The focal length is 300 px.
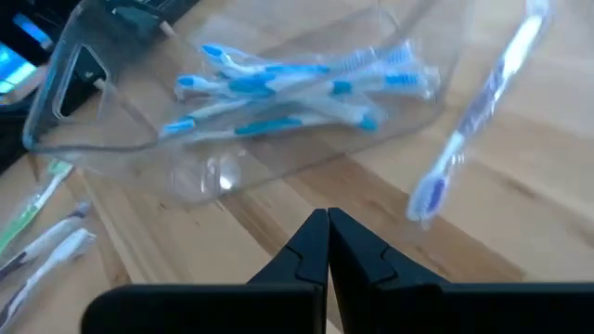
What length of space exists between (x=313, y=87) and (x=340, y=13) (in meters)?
0.138

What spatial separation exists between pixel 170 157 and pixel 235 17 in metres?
0.190

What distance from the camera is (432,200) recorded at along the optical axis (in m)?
0.182

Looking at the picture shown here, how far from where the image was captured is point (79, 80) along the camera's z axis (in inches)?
14.13

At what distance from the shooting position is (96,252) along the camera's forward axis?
0.810ft

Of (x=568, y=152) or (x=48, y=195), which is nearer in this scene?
(x=568, y=152)

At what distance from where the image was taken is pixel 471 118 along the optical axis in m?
0.199

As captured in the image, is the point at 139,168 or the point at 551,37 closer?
the point at 551,37

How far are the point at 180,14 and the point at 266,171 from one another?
29.1 centimetres

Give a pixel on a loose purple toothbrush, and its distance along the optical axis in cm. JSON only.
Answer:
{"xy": [473, 121], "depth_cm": 19.8}

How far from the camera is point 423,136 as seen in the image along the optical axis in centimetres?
20.4

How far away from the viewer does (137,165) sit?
28.2 centimetres

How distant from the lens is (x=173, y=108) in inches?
12.05

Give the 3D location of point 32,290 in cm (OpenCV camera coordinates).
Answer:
(-22.6, 10.3, 24.8)

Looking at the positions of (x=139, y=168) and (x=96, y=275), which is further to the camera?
(x=139, y=168)

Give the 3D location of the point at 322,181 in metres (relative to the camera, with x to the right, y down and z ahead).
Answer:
(0.014, 0.010, 0.212)

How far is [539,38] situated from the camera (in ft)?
0.693

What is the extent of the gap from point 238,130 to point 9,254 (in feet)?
0.812
